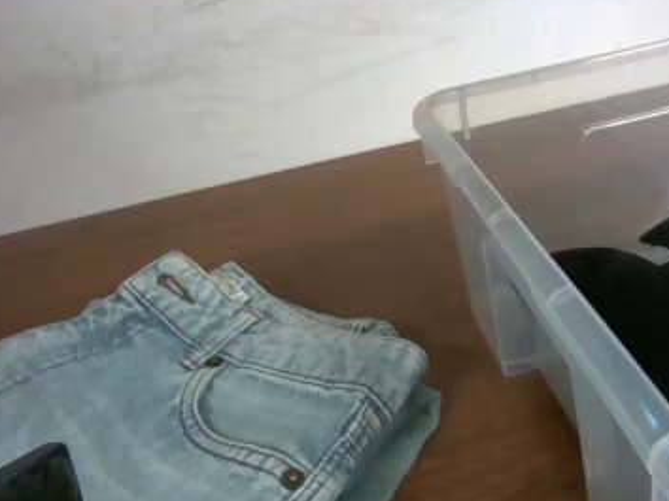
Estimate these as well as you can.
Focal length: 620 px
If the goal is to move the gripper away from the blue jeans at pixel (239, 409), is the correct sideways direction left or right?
right

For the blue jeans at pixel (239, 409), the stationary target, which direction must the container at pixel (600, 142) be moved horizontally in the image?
left

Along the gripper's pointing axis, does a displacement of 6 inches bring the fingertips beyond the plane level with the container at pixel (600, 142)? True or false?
False.

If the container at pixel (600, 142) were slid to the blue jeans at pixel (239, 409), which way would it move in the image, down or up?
down

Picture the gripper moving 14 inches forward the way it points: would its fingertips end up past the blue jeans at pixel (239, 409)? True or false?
True.

